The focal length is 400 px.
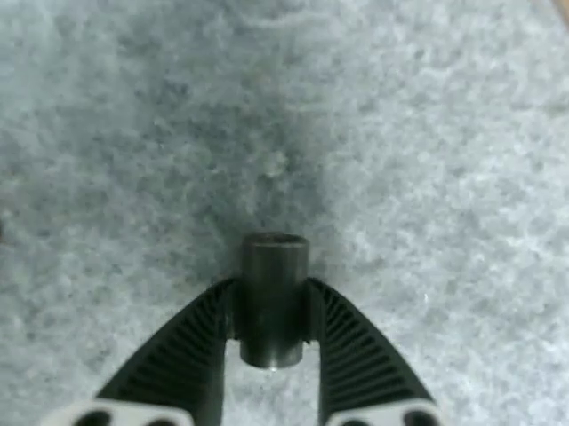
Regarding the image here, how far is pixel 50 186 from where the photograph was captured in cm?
11.9

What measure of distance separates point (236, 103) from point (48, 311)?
0.278 feet

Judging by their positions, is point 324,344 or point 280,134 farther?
point 280,134

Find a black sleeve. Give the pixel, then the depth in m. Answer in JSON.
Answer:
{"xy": [274, 267], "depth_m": 0.108}

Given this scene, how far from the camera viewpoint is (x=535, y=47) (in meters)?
0.133

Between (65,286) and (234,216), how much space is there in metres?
0.054

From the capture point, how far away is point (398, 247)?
13.0 centimetres

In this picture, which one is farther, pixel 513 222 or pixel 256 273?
pixel 513 222

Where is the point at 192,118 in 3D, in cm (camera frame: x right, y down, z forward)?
(-3.1, -2.9, 12.2)

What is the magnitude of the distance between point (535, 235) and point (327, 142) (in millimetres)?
77

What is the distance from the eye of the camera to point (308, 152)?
126 millimetres

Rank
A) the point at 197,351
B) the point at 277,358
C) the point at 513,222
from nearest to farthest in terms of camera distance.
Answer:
the point at 197,351 < the point at 277,358 < the point at 513,222

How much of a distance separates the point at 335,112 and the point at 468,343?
0.088m

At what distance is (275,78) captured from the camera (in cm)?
12.4

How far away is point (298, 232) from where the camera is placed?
4.99 inches

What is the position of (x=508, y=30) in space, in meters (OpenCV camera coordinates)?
(0.070, -0.060, 0.132)

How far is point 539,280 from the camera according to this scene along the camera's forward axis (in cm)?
13.6

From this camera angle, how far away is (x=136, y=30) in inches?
4.72
